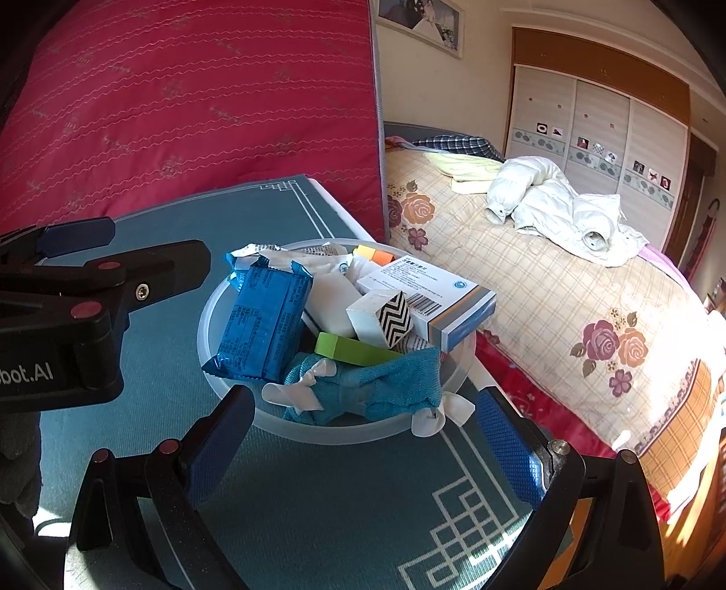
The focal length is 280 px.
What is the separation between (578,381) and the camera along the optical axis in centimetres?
63.3

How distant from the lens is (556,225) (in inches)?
28.82

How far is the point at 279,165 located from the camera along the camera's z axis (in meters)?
0.665

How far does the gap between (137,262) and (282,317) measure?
0.388ft

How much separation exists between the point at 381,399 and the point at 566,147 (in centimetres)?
358.9

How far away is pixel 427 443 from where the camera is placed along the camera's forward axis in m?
0.176

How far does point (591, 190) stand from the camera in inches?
85.35

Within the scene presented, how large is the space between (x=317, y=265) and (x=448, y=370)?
14.0cm

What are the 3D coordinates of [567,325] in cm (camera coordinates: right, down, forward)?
(61.4, 4.9, 67.6)

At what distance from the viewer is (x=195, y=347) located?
22.1 centimetres

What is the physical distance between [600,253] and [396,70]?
1774 millimetres

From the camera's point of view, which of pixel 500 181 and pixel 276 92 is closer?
pixel 276 92

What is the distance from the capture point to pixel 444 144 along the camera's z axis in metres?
1.086

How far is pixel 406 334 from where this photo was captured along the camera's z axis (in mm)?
211

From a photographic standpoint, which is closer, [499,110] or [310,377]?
[310,377]

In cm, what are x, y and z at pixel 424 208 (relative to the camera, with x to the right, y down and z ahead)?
(22.0, -36.0, 94.6)

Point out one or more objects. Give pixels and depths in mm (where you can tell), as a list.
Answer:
- clear plastic bowl (363, 430)
- zigzag-patterned block (386, 318): 182 mm
- green block (354, 347): 173 mm
- blue wrapped pack (266, 325): 174 mm
- white-and-blue medicine box (431, 291): 215 mm

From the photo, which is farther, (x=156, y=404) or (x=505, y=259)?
(x=505, y=259)
